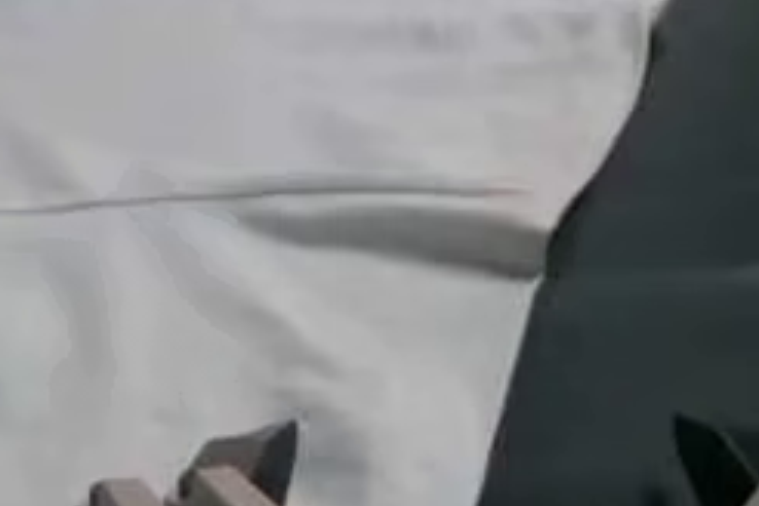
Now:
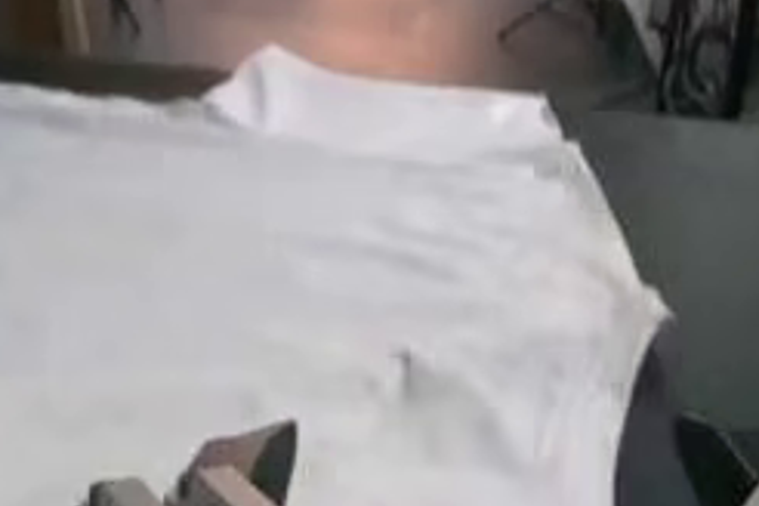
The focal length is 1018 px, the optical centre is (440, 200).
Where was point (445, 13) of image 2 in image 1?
out of view
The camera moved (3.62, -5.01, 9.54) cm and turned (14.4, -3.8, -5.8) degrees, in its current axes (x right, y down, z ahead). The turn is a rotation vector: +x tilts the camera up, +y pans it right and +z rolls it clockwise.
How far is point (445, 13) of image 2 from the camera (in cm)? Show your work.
Same point in image 1: out of view, so can't triangulate
Depth ≈ 384.3 cm
